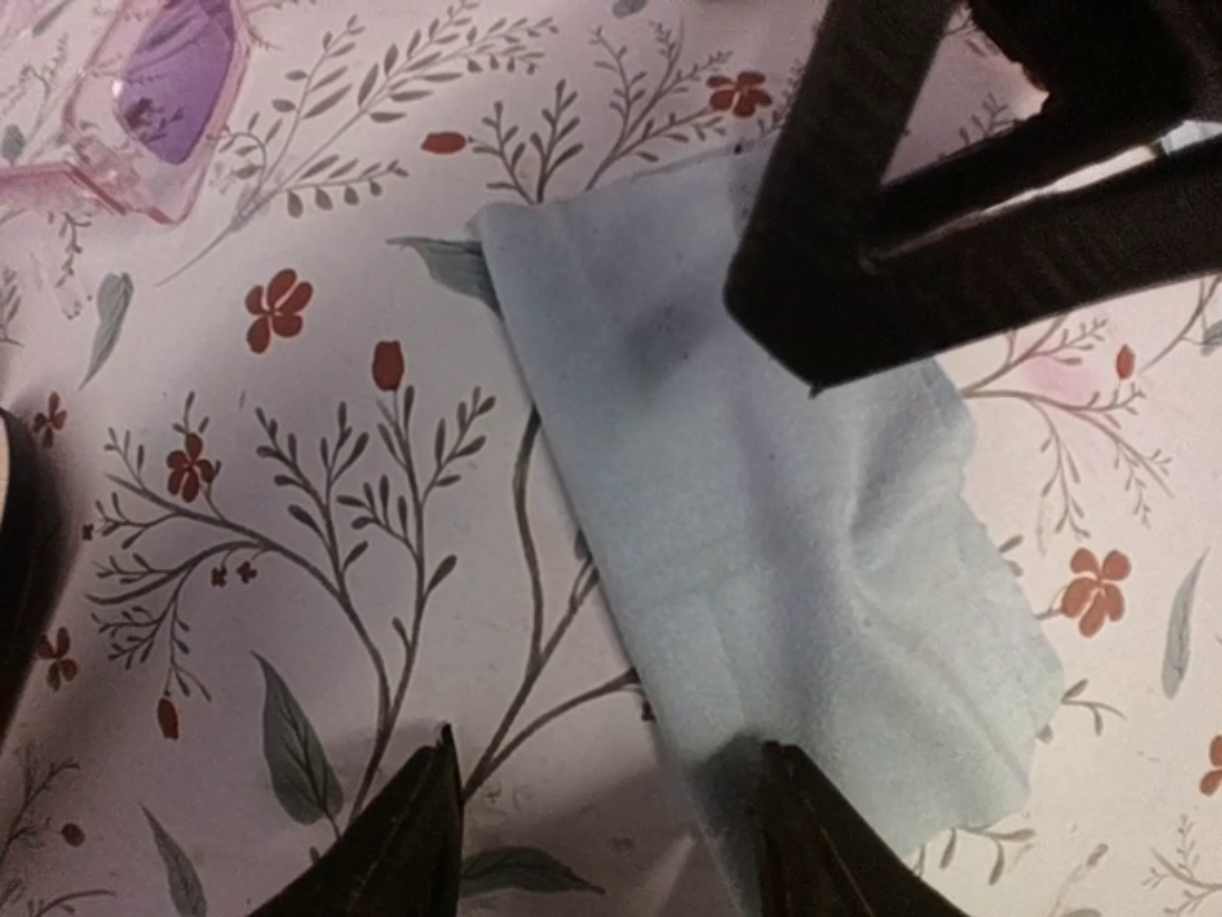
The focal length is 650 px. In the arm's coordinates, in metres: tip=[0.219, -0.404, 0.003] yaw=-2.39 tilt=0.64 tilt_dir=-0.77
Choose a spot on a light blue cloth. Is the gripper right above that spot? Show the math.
Light blue cloth: at (812, 593)
Going straight down, the gripper lands at: (608, 772)
Gap right in the picture ≈ 0.033 m
Gap up in the picture ≈ 0.029 m
Picture right, in the arm's axes = (cos(yaw), sin(yaw)) = (cos(-2.39), sin(-2.39)) = (-0.731, -0.683)
Picture up, in the arm's axes = (-sin(yaw), cos(yaw)) = (0.683, -0.731)
Move = gap right × picture right + gap up × picture up = 0.033 × (-0.731, -0.683) + 0.029 × (0.683, -0.731) = (-0.004, -0.044) m
New position = tip + move = (0.219, -0.404) + (-0.004, -0.044) = (0.215, -0.448) m
Distance to move = √((-0.004)² + (-0.044)²) = 0.044 m
Lined up (within 0.02 m)? 0.044 ≥ 0.02, so no
